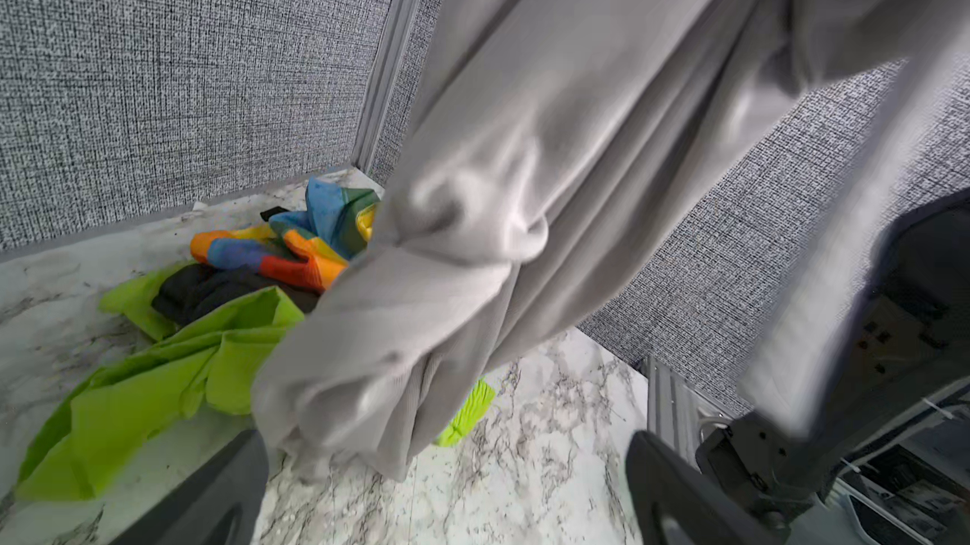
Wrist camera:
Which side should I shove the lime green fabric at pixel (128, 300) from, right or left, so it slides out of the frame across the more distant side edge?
left
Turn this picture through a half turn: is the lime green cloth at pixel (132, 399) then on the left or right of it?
right
